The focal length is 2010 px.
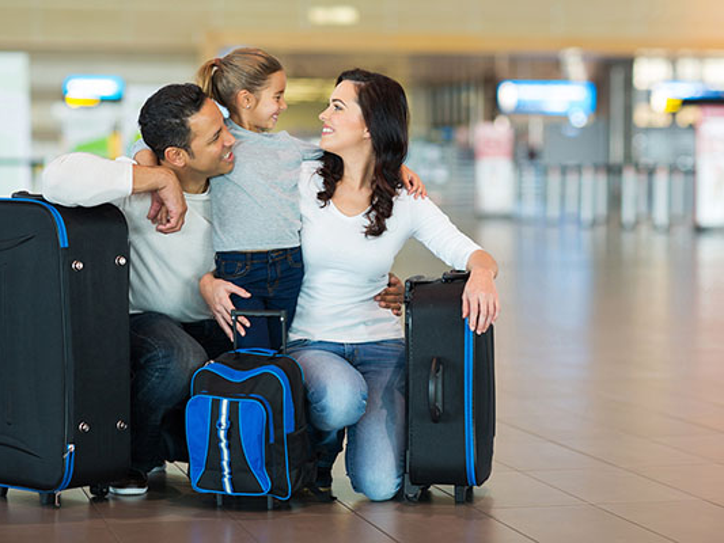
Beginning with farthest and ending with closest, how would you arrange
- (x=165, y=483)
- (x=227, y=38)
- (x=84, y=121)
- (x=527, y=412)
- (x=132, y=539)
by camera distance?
(x=227, y=38)
(x=84, y=121)
(x=527, y=412)
(x=165, y=483)
(x=132, y=539)

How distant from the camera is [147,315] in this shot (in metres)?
5.39

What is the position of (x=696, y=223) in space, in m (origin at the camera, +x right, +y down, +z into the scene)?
(4.47, -0.64, 26.89)

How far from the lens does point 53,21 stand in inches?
1067

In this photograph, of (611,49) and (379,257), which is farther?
(611,49)

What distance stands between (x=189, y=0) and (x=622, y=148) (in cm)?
1770

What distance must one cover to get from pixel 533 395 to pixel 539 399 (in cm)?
16

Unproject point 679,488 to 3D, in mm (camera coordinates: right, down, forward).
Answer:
(888, 605, 5621)

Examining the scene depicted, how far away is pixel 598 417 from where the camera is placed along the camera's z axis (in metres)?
7.39

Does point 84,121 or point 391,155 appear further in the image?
point 84,121

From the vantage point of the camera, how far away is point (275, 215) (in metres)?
5.28

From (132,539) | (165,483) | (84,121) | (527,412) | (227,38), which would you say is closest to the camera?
(132,539)

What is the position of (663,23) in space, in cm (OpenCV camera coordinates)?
(447, -367, 2980)

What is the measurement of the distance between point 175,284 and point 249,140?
44 centimetres

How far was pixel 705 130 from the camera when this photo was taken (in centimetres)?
2649

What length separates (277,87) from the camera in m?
5.56

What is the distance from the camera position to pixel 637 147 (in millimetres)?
41844

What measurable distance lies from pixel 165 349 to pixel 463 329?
78 cm

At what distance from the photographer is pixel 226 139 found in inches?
205

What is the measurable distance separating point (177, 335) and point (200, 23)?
2281 cm

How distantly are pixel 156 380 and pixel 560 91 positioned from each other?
39.0 m

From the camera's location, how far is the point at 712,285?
15.3m
